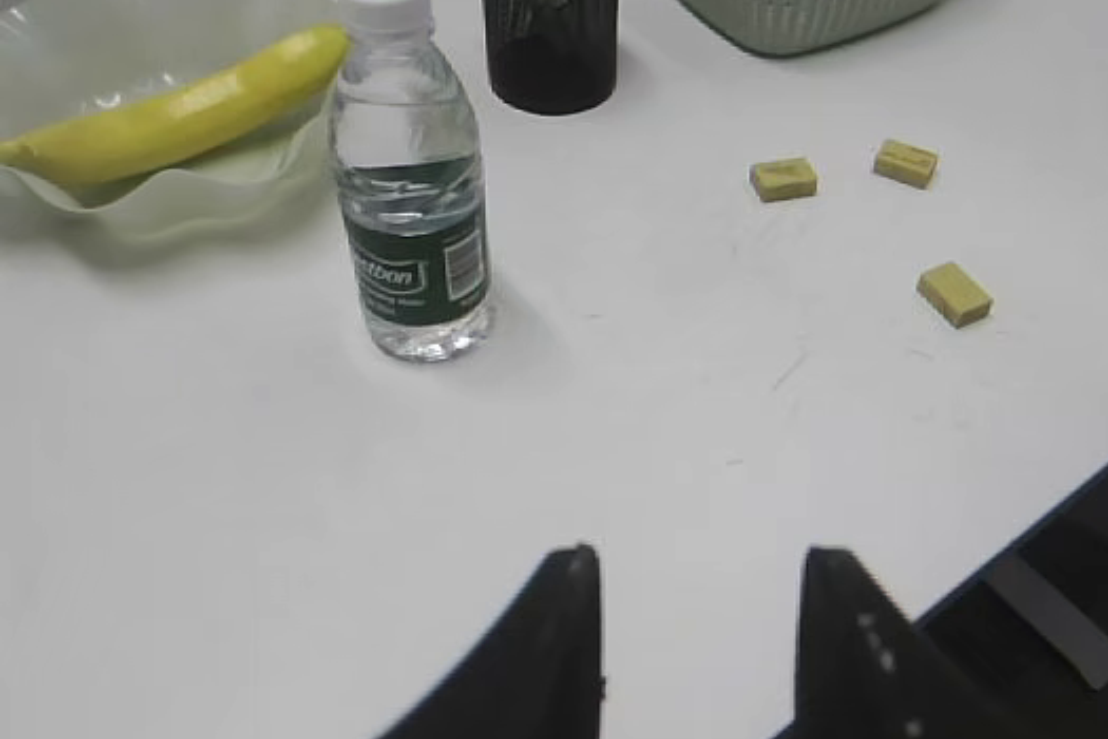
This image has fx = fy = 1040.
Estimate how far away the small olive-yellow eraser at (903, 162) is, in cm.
58.2
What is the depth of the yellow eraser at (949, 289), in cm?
51.2
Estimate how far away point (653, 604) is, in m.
0.397
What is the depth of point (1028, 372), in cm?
49.5
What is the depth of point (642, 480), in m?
0.437
